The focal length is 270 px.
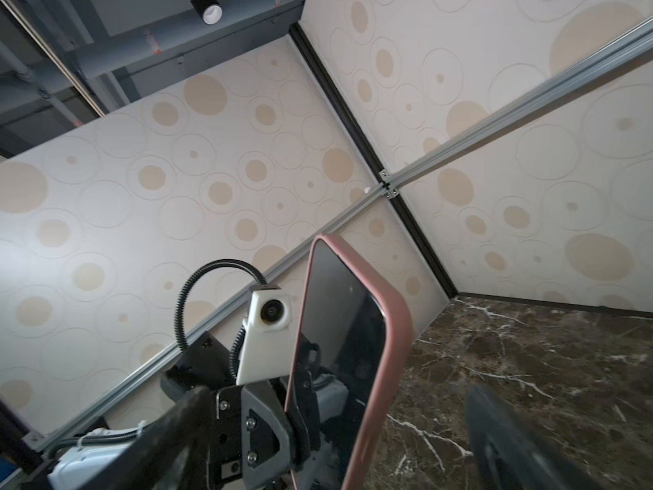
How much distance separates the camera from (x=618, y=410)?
0.38 metres

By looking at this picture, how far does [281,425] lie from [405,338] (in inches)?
5.22

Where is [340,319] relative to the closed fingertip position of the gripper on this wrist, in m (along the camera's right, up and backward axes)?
(0.002, 0.021, -0.020)

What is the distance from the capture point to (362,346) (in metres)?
0.10

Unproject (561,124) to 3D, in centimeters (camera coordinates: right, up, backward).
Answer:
(40.3, 19.2, -44.5)

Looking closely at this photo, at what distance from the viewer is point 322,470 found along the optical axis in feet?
0.20

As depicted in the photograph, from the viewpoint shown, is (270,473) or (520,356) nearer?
(270,473)

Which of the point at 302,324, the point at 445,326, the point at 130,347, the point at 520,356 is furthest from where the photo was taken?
the point at 445,326

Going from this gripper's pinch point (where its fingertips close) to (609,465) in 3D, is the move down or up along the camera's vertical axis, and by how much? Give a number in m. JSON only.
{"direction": "down", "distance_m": 0.225}

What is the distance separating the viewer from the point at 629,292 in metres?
0.50

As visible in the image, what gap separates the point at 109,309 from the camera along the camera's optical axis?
0.66 metres

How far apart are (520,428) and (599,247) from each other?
25.43 inches

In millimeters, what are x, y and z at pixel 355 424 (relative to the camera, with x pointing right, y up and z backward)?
(11, -59, -97)

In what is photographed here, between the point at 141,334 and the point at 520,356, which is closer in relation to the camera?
the point at 520,356

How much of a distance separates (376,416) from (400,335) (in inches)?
1.12

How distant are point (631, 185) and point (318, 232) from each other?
65.4 centimetres

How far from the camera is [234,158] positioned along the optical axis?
0.77 meters

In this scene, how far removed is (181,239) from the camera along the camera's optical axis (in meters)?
0.71

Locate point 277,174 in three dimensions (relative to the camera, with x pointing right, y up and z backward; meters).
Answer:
(-0.140, 0.190, -0.804)

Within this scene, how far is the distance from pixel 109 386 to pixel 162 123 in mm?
596

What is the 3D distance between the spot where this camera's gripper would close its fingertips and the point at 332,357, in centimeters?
2.6

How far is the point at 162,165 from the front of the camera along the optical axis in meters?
0.71

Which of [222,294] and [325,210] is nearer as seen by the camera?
[222,294]

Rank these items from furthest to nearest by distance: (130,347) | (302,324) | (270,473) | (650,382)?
(130,347) → (650,382) → (270,473) → (302,324)

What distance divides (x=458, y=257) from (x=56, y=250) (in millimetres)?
1032

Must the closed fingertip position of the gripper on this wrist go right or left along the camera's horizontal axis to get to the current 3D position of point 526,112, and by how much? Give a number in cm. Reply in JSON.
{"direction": "right", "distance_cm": 33.7}

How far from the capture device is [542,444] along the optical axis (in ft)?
0.21
